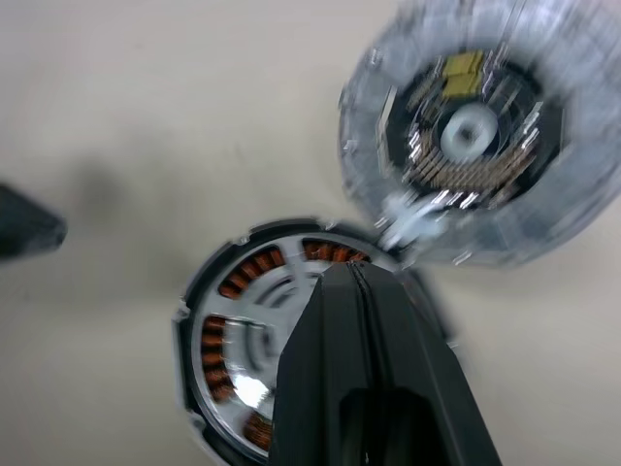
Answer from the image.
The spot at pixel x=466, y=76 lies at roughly 12.4cm from the camera.
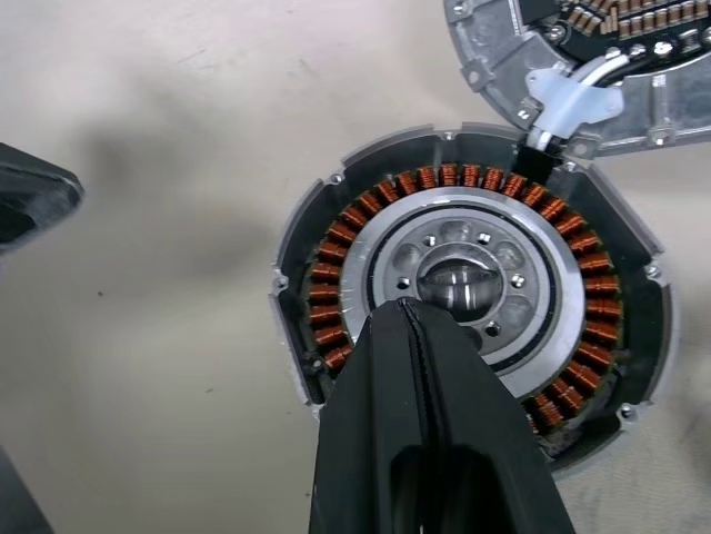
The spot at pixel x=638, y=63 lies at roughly 10.0cm from the camera.
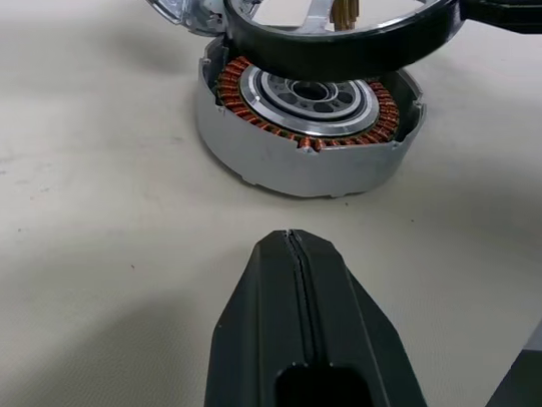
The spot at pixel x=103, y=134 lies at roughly 16.0cm from the camera.
